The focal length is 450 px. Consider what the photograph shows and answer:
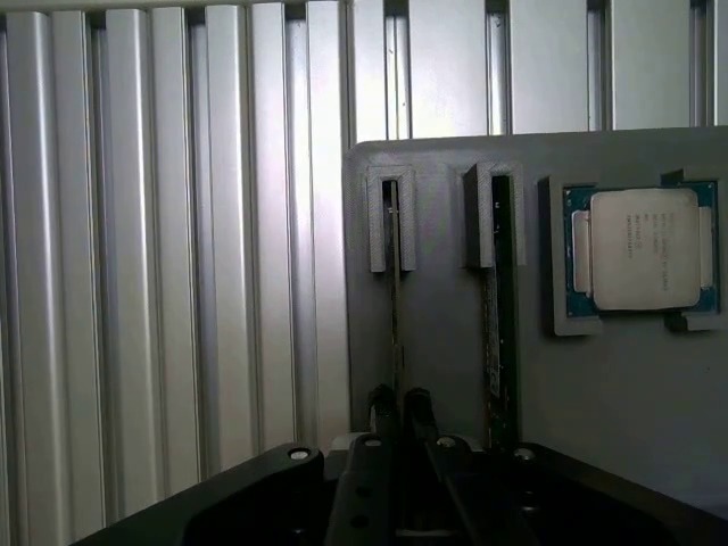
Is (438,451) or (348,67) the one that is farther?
(348,67)

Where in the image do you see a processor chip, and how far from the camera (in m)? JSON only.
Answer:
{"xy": [643, 251], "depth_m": 0.152}

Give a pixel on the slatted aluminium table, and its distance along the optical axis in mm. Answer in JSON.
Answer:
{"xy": [172, 286], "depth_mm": 178}

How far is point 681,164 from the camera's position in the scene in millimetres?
164

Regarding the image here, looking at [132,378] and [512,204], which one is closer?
[512,204]

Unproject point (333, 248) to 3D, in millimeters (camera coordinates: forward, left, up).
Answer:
(175, 11, 12)

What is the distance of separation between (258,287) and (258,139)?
0.192 feet

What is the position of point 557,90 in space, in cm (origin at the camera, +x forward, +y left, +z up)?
(17.2, -7.5, 7.3)

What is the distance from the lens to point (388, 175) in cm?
14.8

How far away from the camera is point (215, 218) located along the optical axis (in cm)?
17.7

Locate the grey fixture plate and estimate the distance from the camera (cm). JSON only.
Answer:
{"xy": [614, 398], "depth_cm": 16.7}

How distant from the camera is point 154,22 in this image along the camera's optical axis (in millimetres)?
176

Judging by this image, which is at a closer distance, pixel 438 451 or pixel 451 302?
pixel 438 451

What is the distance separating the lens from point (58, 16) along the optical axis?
0.176 m

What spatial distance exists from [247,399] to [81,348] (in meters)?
0.070

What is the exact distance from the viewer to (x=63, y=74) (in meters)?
0.177

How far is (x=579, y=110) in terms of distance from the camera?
171mm

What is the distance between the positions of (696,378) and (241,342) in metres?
0.174

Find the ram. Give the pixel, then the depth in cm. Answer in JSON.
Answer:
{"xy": [395, 320], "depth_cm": 16.2}

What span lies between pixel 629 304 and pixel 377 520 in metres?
0.122

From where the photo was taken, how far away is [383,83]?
17.4cm

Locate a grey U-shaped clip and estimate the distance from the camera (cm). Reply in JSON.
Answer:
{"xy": [375, 228], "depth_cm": 15.1}
